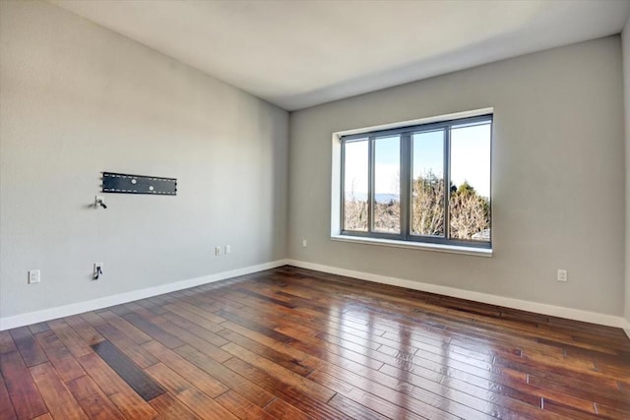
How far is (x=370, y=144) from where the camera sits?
4.63 meters

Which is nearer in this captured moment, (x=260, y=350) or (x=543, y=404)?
(x=543, y=404)

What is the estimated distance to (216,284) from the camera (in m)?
3.99

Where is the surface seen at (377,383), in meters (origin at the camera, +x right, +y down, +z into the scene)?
(0.39, 1.08, 1.85)

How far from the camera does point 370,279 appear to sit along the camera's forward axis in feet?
14.2

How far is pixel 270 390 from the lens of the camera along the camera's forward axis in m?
1.76

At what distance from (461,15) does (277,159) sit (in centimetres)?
333

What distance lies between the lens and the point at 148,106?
3402 mm

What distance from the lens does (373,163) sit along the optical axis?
181 inches

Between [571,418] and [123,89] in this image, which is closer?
[571,418]

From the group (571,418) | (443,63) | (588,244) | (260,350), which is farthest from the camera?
(443,63)

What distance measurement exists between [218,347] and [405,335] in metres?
1.53

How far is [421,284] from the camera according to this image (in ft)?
12.7

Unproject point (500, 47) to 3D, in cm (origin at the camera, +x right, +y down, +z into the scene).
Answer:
(192, -168, 307)

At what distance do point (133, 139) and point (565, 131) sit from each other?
4.55 metres

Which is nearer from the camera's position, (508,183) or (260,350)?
(260,350)

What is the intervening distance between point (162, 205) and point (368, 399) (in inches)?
121

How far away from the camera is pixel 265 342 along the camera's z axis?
2.37m

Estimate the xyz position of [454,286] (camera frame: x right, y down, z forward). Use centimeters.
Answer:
(170, 94, 362)

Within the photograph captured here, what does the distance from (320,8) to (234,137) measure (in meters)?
2.32

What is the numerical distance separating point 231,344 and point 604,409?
2.35 m

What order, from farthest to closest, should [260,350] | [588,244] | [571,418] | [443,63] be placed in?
[443,63], [588,244], [260,350], [571,418]

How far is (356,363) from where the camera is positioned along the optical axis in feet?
6.81
